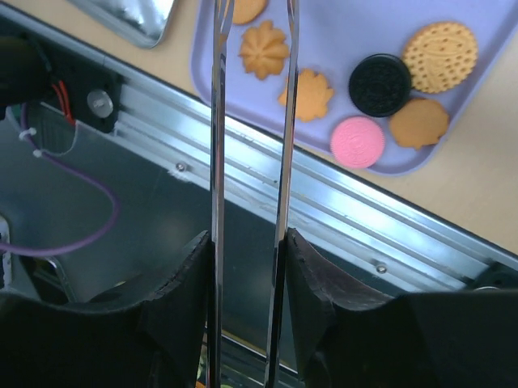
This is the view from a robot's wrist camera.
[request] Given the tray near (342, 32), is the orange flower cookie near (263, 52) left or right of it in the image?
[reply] left
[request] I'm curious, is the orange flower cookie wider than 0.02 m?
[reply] yes
